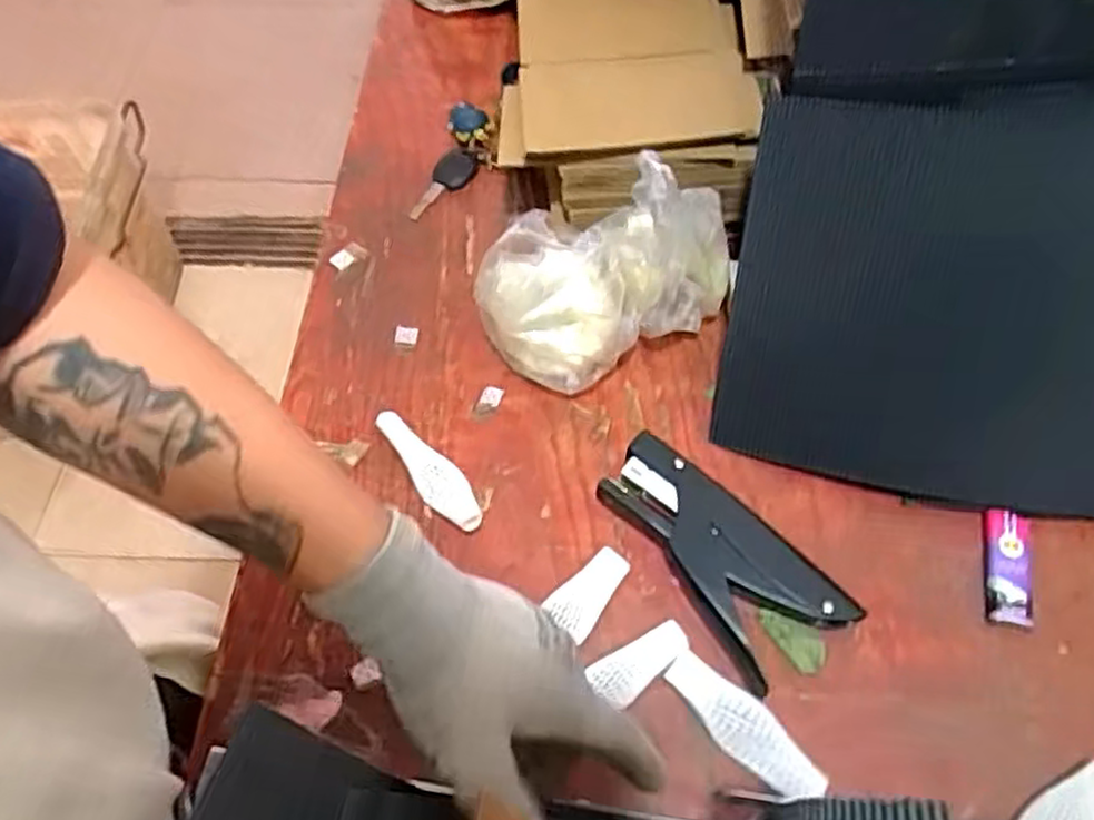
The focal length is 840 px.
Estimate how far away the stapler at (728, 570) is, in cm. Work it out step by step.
Edge pixels: (599, 482), (767, 694)
Real span ≈ 15.1 cm
Span in the image = √((767 − 599)² + (694 − 482)²) = 270 px
Distance from the camera = focal length × real span / span in the image = 840 × 15.1 / 270 = 47.0 cm
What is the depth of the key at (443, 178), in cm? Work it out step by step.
Edge pixels: (477, 153), (411, 219)
Real span ≈ 7.1 cm
Span in the image = √((477 − 411)² + (219 − 153)²) = 93 px
Distance from the camera = focal length × real span / span in the image = 840 × 7.1 / 93 = 64.1 cm
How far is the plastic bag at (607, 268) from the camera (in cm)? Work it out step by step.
Edge pixels: (487, 337), (723, 216)
Real span ≈ 16.1 cm
Span in the image = √((723 − 487)² + (337 − 216)²) = 265 px
Distance from the camera = focal length × real span / span in the image = 840 × 16.1 / 265 = 51.0 cm
